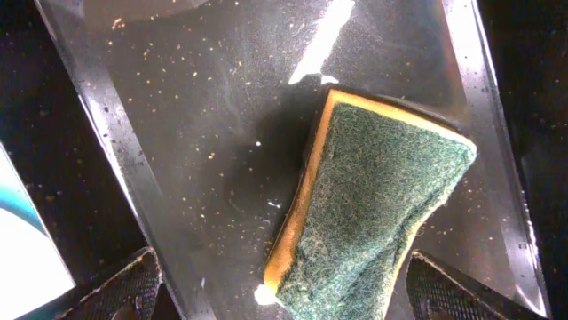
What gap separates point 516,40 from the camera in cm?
10.5

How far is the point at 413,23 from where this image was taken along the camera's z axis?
4.61 inches

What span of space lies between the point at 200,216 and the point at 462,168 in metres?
0.115

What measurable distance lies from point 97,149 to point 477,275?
19.0cm

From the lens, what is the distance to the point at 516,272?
0.435 feet

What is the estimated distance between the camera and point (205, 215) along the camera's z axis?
0.142m

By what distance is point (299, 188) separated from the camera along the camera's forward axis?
13.1cm

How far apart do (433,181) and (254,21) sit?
9.6cm

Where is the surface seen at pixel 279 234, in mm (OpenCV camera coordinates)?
(-1, 36, 136)

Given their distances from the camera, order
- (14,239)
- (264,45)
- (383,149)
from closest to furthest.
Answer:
(383,149), (264,45), (14,239)

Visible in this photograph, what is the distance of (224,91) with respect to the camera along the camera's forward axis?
5.10 inches

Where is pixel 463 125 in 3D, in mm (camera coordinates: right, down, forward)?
(78, -14, 123)

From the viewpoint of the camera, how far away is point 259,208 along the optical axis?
5.47 inches

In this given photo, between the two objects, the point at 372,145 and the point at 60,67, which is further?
the point at 60,67

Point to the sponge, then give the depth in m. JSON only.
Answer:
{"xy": [377, 209], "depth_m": 0.105}

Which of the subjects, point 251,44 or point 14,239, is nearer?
point 251,44

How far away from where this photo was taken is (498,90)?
118 mm
